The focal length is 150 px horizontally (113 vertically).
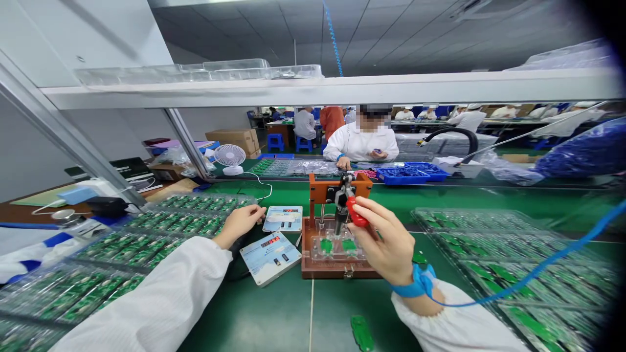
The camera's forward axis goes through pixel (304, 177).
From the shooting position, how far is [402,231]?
0.618ft

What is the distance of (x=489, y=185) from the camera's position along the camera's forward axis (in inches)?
37.02

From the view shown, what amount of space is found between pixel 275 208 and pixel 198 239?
269mm

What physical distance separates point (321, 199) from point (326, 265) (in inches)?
7.33

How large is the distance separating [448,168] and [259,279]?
1.08 metres

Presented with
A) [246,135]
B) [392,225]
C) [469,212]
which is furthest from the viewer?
[246,135]

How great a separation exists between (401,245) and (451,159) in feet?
3.38

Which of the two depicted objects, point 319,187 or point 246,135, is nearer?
point 319,187

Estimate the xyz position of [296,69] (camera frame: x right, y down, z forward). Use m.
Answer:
(-0.013, -0.244, 0.262)

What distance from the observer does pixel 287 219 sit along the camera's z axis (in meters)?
0.49

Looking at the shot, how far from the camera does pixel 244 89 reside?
291 millimetres

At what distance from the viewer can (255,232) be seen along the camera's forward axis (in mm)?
481

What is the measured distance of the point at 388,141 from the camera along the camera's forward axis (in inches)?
43.73

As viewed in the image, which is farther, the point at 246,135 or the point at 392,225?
the point at 246,135

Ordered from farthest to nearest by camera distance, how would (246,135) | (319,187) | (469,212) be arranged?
(246,135) → (469,212) → (319,187)

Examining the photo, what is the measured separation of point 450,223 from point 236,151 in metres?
0.99

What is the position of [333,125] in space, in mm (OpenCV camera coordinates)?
(499, -1150, 2628)

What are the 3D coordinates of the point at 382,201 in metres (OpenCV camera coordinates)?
(0.438, 0.191, 0.862)

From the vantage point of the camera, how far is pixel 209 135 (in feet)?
6.87

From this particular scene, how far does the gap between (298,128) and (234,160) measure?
9.109 feet

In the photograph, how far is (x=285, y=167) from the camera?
991mm

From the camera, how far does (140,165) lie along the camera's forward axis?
70.3 cm
